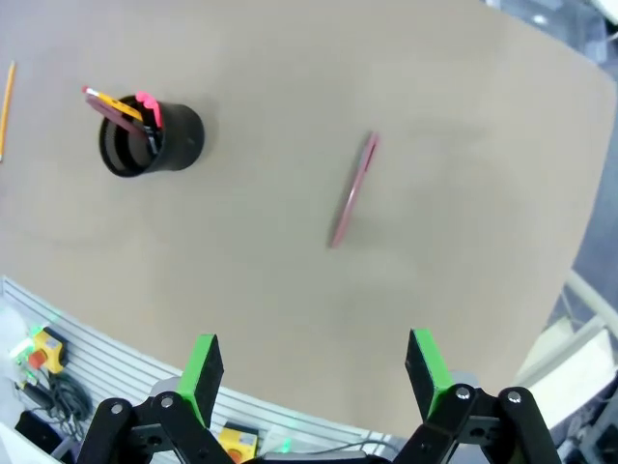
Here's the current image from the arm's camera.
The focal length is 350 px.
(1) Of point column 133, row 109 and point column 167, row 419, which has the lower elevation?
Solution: point column 133, row 109
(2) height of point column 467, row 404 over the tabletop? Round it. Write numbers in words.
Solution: thirteen inches
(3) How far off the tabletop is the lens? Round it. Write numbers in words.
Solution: sixteen inches
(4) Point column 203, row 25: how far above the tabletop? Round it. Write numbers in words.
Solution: zero inches
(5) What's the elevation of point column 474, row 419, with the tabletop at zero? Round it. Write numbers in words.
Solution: thirteen inches
